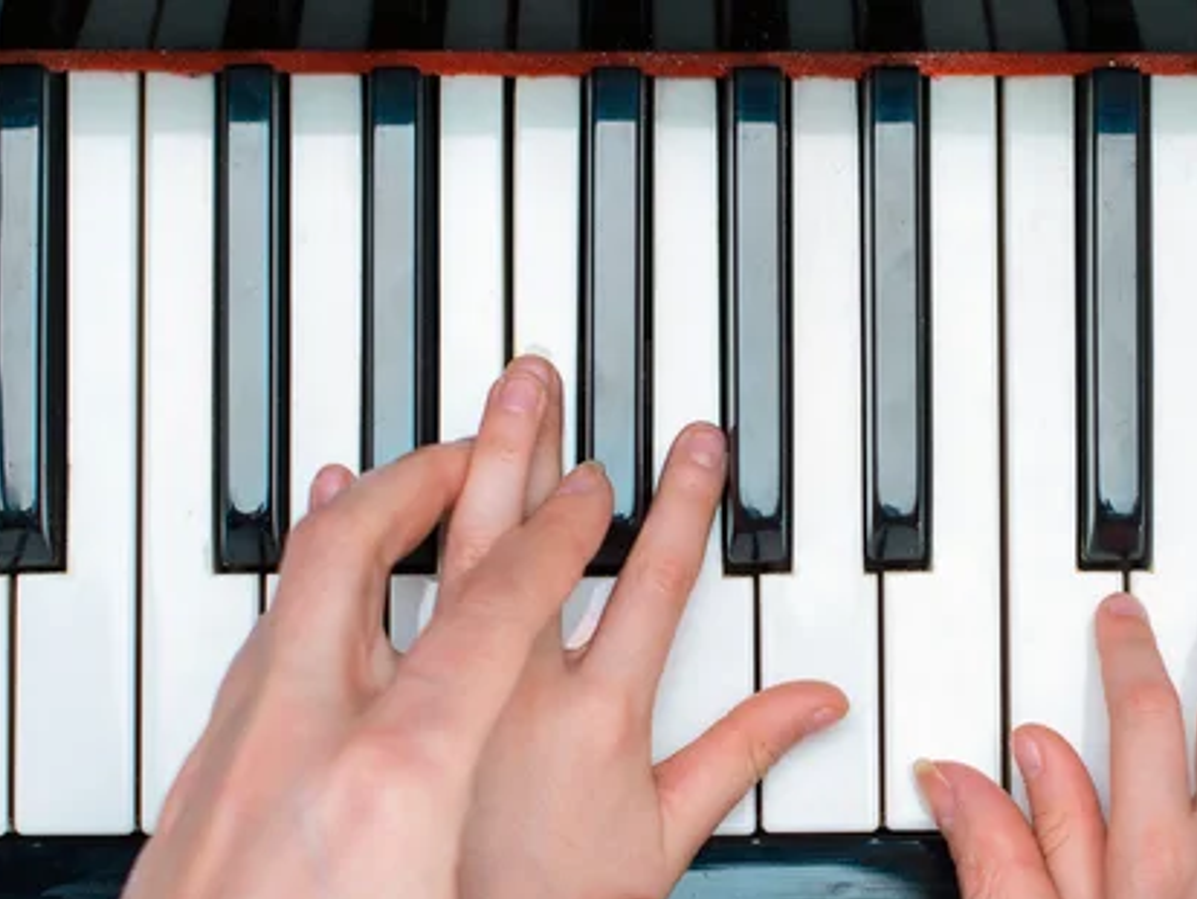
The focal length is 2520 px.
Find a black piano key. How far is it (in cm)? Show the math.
Location: (27, 326)
Opposite edges: (27, 569), (33, 71)
Size in pixels = √((33 - 27)² + (569 - 71)²) = 498 px
Actual size ≈ 9.5 cm
Distance from the camera = focal length · actual size / size in pixels = 2520 · 9.5 / 498 = 48.1 cm
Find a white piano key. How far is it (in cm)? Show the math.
Location: (99, 503)
Opposite edges: (71, 833), (111, 79)
Size in pixels = √((111 - 71)² + (833 - 79)²) = 755 px
Actual size ≈ 14.5 cm
Distance from the camera = focal length · actual size / size in pixels = 2520 · 14.5 / 755 = 48.4 cm
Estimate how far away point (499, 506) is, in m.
0.473
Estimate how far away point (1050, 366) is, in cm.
48.8
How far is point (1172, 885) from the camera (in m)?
0.474
